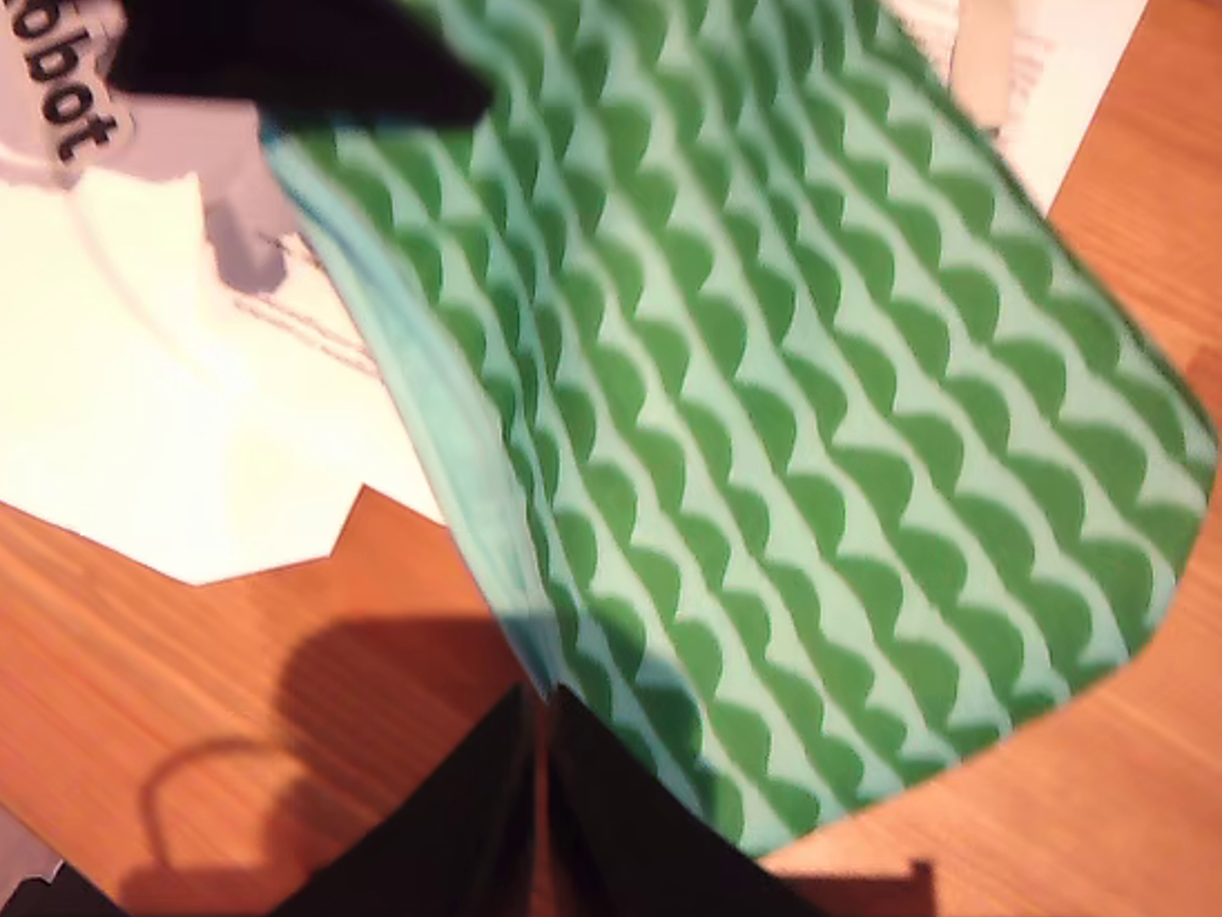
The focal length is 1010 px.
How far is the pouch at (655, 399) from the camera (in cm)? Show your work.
Actual size: about 17.9 cm
Edges: (463, 552), (986, 138)
Size in pixels = sqrt((986 - 463)^2 + (552 - 138)^2) = 667 px
Distance from the camera = focal length * actual size / size in pixels = 1010 * 17.9 / 667 = 27.1 cm
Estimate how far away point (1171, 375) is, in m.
0.25
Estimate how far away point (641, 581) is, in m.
0.24
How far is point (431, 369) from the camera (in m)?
0.24
